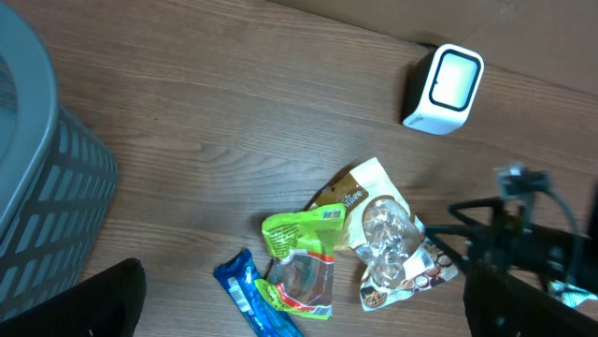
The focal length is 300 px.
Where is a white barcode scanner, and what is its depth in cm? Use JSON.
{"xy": [445, 89], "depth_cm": 46.4}
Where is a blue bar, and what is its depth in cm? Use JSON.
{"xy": [249, 299], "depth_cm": 40.6}
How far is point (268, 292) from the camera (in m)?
0.402
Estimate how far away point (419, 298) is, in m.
0.495
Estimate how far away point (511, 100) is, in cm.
57.6
